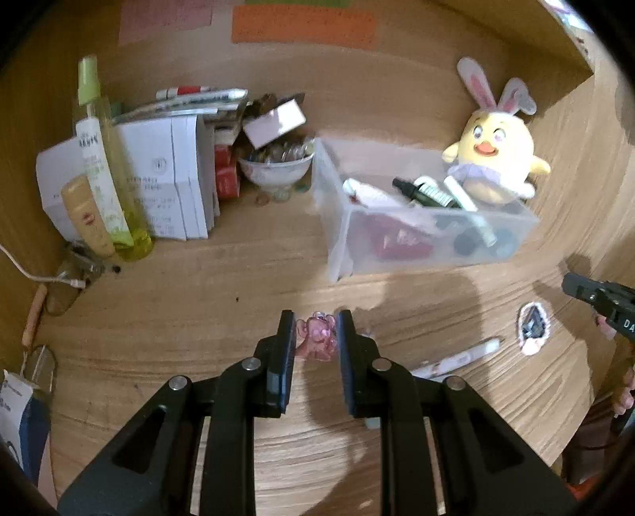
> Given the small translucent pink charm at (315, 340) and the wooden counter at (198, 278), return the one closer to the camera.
small translucent pink charm
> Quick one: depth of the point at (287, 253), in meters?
0.24
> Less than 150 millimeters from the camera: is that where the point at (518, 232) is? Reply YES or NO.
NO
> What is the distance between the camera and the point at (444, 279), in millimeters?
226
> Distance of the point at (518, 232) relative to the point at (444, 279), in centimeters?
12
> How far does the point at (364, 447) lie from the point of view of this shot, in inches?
5
